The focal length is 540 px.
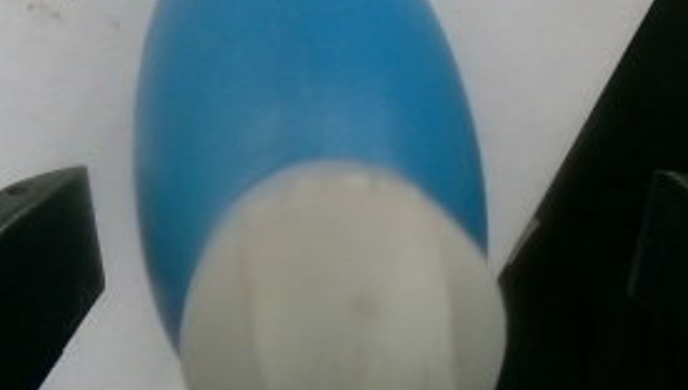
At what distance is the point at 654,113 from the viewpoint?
0.35 meters

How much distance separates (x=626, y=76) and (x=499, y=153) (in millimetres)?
153

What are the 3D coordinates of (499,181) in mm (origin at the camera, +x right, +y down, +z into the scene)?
(71, -7, 253)

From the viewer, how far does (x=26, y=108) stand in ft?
0.71

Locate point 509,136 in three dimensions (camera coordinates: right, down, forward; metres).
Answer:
(0.074, -0.027, 0.249)

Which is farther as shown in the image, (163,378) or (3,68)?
(163,378)

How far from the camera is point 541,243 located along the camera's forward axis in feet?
1.28

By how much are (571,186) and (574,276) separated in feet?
0.20

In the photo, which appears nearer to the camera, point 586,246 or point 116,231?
point 116,231

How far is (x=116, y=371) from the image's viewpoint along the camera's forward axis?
0.827 ft

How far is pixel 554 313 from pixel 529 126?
0.19 metres

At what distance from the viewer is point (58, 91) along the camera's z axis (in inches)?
8.52

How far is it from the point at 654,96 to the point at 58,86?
34.0cm

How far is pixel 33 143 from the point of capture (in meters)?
0.22

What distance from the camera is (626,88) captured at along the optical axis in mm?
348

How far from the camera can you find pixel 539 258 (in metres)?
0.39

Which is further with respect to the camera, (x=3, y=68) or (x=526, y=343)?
(x=526, y=343)

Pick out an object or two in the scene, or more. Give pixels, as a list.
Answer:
- white cap (344, 328)
